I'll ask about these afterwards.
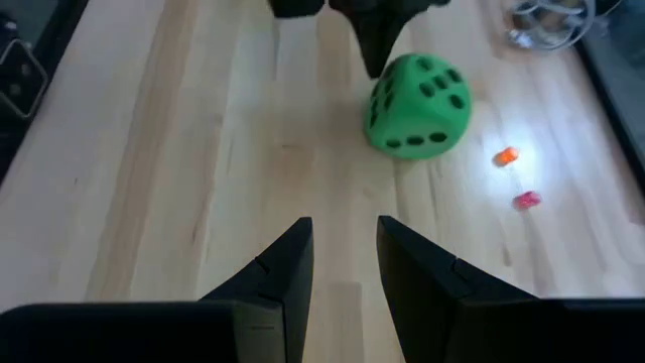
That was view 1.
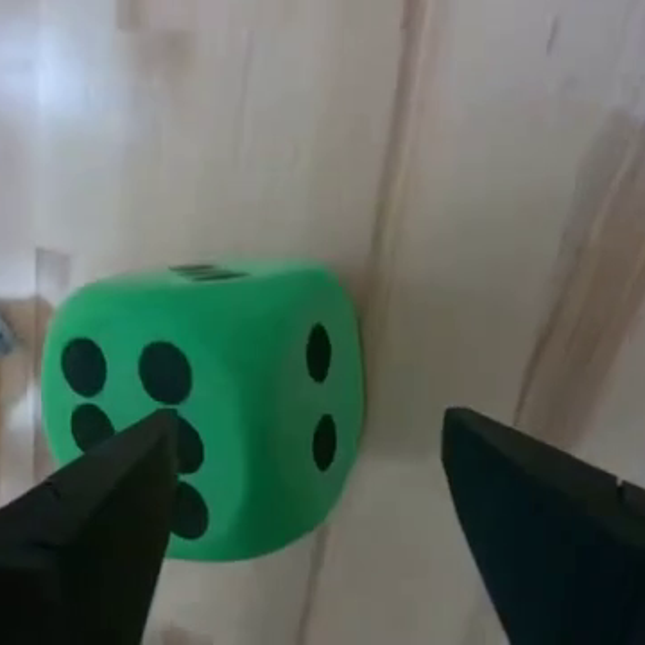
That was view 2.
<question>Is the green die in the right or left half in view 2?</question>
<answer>left</answer>
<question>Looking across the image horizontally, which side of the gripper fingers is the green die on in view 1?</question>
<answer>right</answer>
